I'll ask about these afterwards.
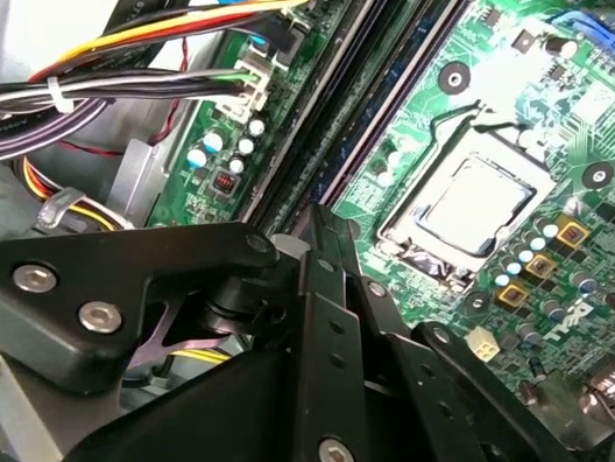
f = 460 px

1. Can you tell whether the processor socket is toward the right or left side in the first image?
Right
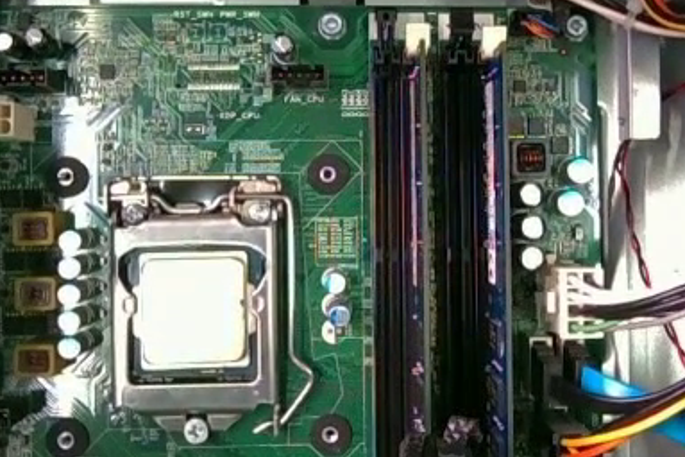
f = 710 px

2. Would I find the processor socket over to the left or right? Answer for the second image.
Left
